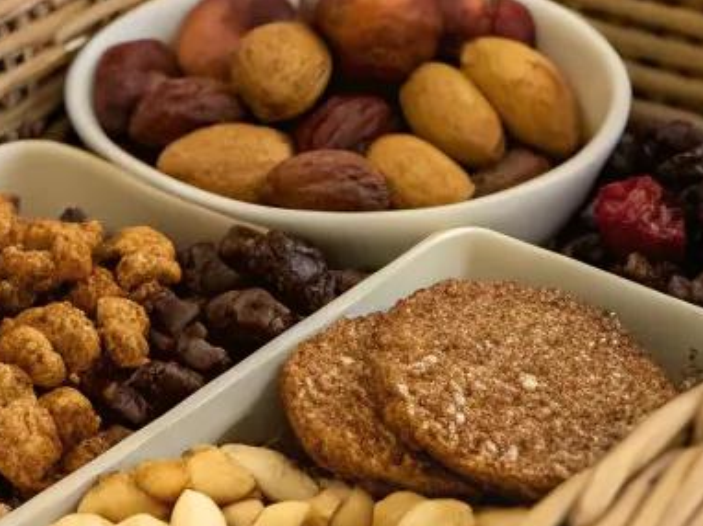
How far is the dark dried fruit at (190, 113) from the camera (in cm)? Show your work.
Edge pixels: (128, 144), (229, 91)
True size ≈ 4.2 cm
Size in the image = √((229 − 128)² + (144 − 91)²) = 114 px
Focal length ≈ 2730 px
Depth = focal length × true size / size in the image = 2730 × 4.2 / 114 = 100.6 cm
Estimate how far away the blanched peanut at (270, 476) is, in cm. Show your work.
Edge pixels: (236, 444), (303, 502)
True size ≈ 2.5 cm
Size in the image = √((303 − 236)² + (502 − 444)²) = 89 px
Depth = focal length × true size / size in the image = 2730 × 2.5 / 89 = 76.7 cm
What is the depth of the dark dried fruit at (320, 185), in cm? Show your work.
Edge pixels: (263, 187), (389, 187)
True size ≈ 4.4 cm
Size in the image = 389 − 263 = 126 px
Depth = focal length × true size / size in the image = 2730 × 4.4 / 126 = 95.3 cm
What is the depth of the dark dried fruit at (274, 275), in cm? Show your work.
Edge pixels: (225, 234), (332, 298)
True size ≈ 4.1 cm
Size in the image = √((332 − 225)² + (298 − 234)²) = 125 px
Depth = focal length × true size / size in the image = 2730 × 4.1 / 125 = 89.5 cm
